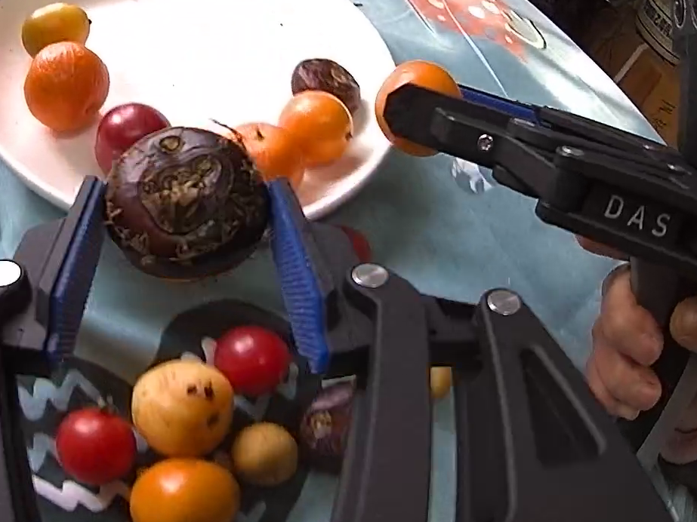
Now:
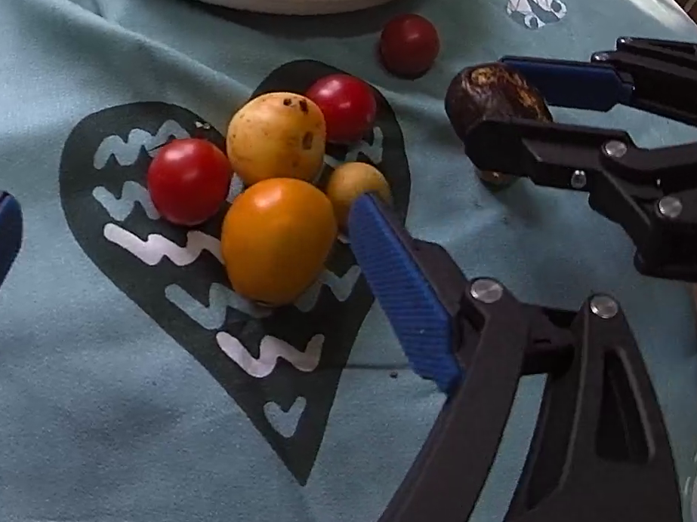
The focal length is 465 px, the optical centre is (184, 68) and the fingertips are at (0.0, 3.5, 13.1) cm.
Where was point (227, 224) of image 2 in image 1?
[135, 496]
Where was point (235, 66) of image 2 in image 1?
[138, 310]
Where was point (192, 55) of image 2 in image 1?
[91, 296]
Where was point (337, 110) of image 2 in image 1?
[248, 368]
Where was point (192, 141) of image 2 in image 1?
[96, 411]
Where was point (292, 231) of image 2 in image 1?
[194, 513]
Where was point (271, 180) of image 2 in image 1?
[174, 460]
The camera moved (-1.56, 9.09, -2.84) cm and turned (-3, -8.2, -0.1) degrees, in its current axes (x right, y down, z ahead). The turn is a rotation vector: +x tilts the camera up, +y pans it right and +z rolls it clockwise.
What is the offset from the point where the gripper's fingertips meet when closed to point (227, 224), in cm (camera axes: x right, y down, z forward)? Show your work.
Same point in image 1: (135, 496)
Lens distortion: too large to triangulate
Depth by eye: about 14.0 cm
Right of the camera: about 1.4 cm
Down from the camera: about 4.9 cm
Offset = (right, down, depth) - fingertips = (1.4, 4.9, 14.0) - (0.0, 3.5, 13.1) = (1.4, 1.4, 0.9) cm
Between the fingers? maybe
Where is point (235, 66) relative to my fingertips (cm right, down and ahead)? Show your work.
Same point in image 1: (138, 310)
Lens distortion: too large to triangulate
Depth by eye: about 20.8 cm
Right of the camera = (x - centre x) * depth / focal length = (235 - 184) * 20.8 / 465 = 2.3 cm
Down from the camera = (y - centre y) * depth / focal length = (66 - 68) * 20.8 / 465 = -0.1 cm
Offset = (right, down, depth) - fingertips = (2.3, -0.1, 20.8) - (0.0, 3.5, 13.1) = (2.3, -3.6, 7.7) cm
Between the fingers? no
